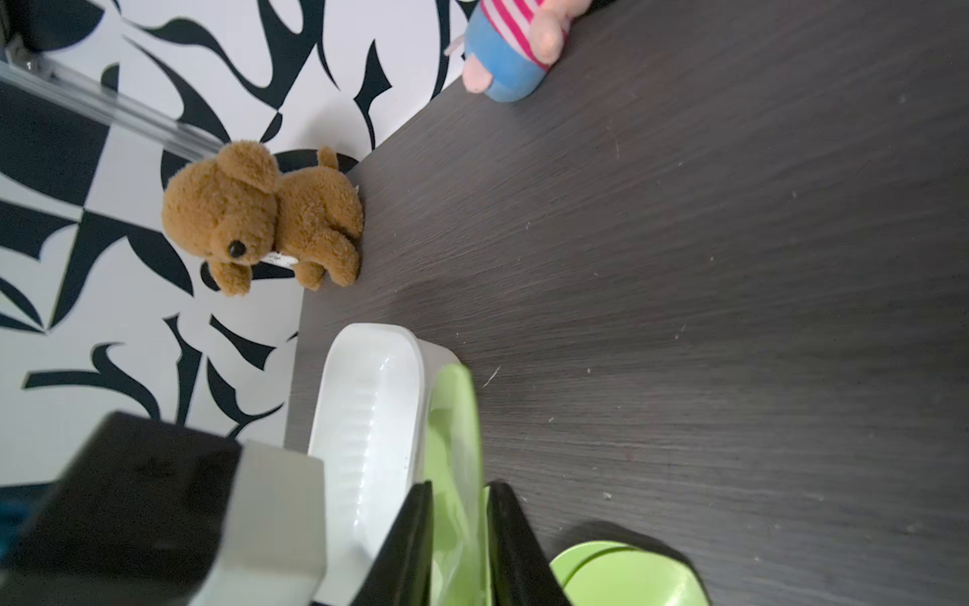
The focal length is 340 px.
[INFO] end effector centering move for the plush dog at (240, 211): left 26.3 cm and up 0.4 cm
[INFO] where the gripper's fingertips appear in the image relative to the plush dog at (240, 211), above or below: below
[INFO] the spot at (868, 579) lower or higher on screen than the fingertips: lower
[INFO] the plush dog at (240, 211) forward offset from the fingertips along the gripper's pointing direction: 33.0 cm
